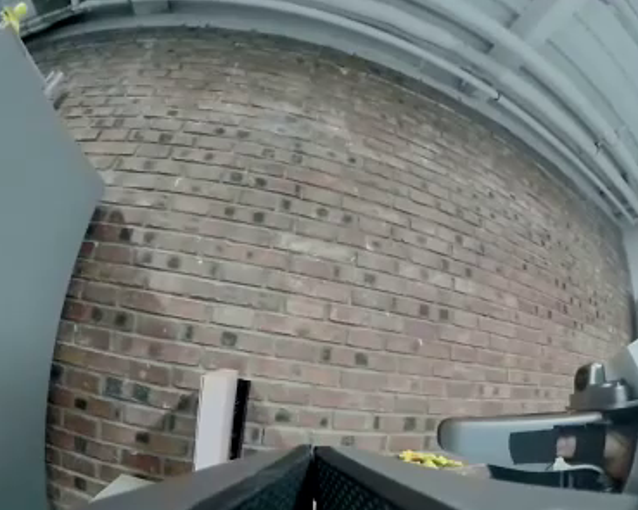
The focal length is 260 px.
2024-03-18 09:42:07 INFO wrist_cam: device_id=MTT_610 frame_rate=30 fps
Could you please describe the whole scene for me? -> A wide-angle view shows a large wall of reddish-brown bricks, with white pipes running along the ceiling above it. A plain grey panel stands on the left, and a white upright object with a dark edge is near the bottom. At the lower right there is a grey piece of equipment with dark parts, with something yellow beside it.
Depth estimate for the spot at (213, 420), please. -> It's roughly 325 mm from the lens.
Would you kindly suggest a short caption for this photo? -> Brick wall beneath white ceiling pipes
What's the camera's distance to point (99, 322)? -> 535 mm from the camera.
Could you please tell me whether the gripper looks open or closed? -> It looks closed.
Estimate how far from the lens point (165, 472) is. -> Somewhere near 435 mm.
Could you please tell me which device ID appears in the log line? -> The device ID in the log line is MTT_610.
